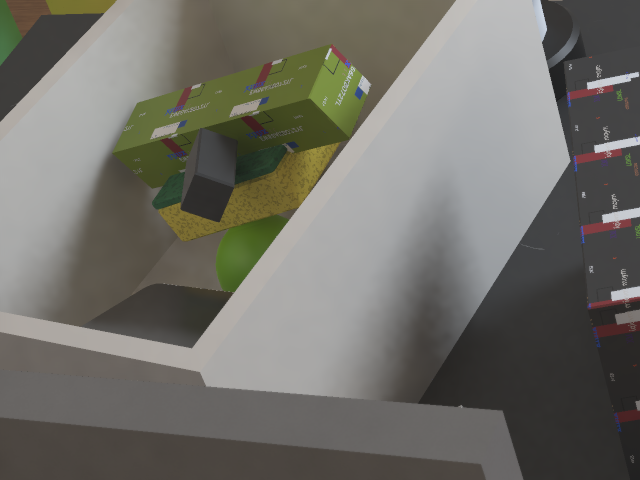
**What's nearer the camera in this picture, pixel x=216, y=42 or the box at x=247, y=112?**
The box at x=247, y=112

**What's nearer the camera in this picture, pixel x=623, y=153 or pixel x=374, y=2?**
Pixel x=623, y=153

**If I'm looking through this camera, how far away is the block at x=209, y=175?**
~104.1cm

